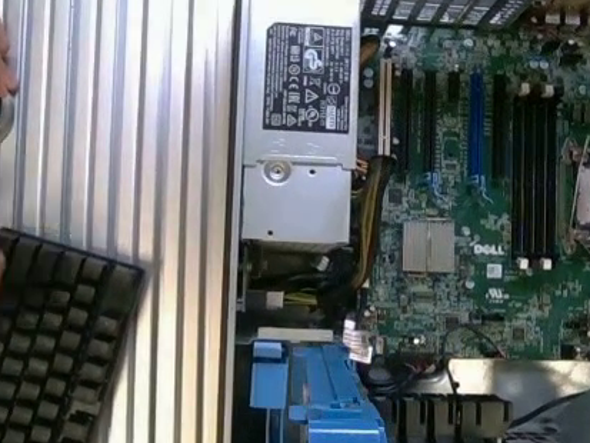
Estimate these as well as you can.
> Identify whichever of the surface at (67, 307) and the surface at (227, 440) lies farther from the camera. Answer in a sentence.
I think the surface at (67, 307).
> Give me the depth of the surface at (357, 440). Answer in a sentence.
That's 13 centimetres.
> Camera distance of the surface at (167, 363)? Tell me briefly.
Depth: 48 centimetres.
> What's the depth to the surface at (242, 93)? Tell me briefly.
33 centimetres from the camera.
